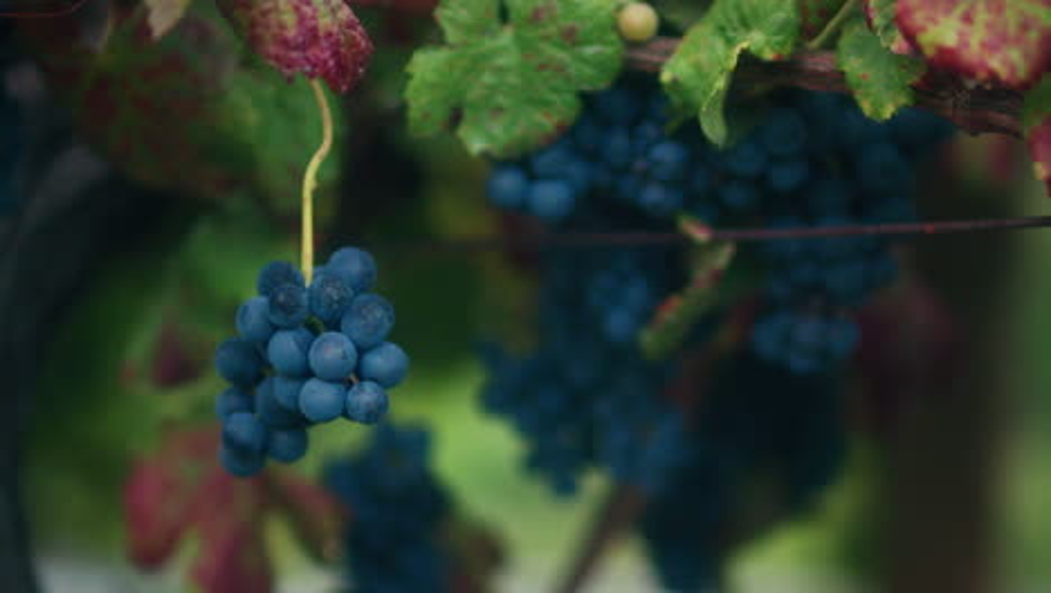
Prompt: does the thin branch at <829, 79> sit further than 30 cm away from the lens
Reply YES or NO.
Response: YES

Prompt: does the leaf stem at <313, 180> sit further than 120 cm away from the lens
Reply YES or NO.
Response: NO

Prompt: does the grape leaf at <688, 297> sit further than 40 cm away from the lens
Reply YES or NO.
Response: YES

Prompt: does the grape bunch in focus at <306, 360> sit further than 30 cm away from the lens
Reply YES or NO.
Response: YES

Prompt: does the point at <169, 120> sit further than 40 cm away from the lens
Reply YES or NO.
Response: YES

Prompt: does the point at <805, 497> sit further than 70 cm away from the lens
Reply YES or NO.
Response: YES

